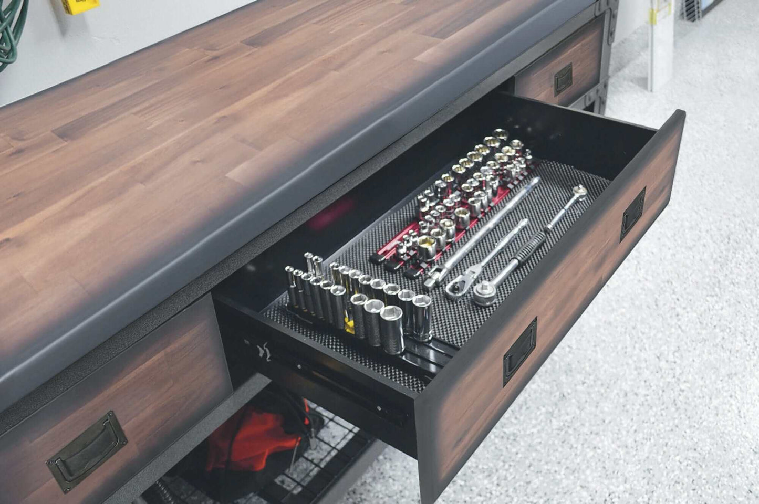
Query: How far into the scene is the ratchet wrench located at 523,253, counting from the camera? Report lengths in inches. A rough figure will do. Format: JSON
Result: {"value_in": 72}
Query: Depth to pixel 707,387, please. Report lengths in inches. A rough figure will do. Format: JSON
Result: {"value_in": 86}
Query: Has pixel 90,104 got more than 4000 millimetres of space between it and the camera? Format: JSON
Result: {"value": false}
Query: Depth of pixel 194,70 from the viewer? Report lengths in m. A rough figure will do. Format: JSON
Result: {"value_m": 1.89}
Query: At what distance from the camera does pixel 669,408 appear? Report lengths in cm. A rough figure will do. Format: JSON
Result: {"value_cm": 215}
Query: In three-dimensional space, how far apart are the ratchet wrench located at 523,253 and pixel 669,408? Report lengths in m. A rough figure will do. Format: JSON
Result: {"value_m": 0.53}
